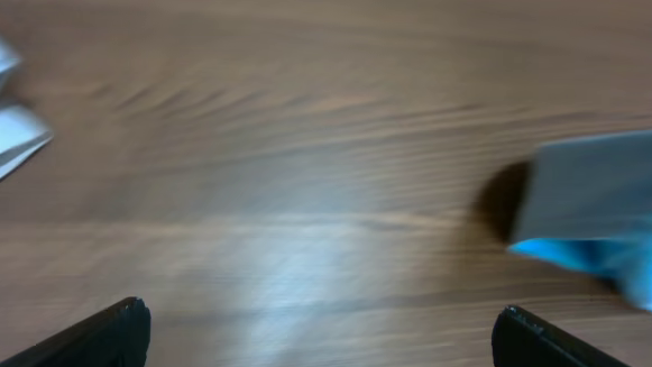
The side offset from the fingertips to the fabric at (576,232) works out to 207 millimeters to the right.
Along where the gripper points, the separation between its tips and the fabric at (576,232) is 181 millimeters.
